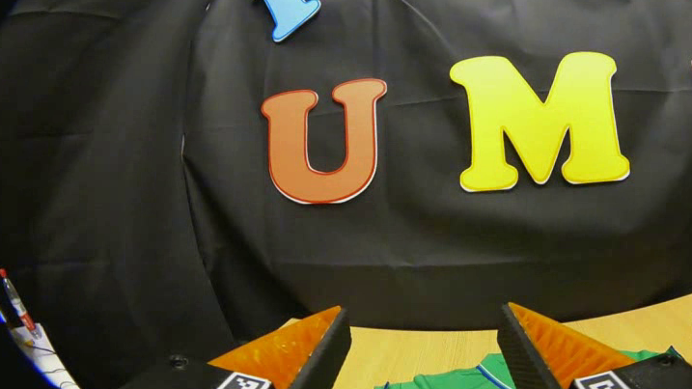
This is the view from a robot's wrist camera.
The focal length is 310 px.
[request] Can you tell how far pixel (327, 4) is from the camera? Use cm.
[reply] Approximately 69.9 centimetres.
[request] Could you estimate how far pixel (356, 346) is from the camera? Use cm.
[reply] Roughly 58.0 centimetres.
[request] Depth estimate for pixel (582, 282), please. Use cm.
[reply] Somewhere near 47.0 centimetres.
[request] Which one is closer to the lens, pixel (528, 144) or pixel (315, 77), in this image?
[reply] It's pixel (528, 144).
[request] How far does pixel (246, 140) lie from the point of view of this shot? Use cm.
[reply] Estimated at 74.6 centimetres.
